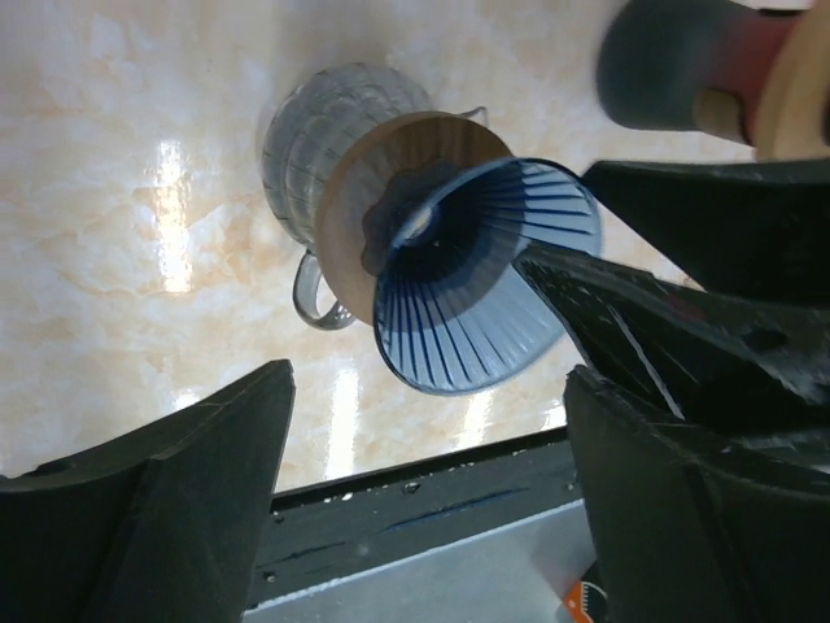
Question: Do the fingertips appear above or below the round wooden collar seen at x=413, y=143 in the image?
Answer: Below.

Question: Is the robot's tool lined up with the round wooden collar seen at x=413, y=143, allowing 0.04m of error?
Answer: Yes.

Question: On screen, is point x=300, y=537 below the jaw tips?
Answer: Yes.

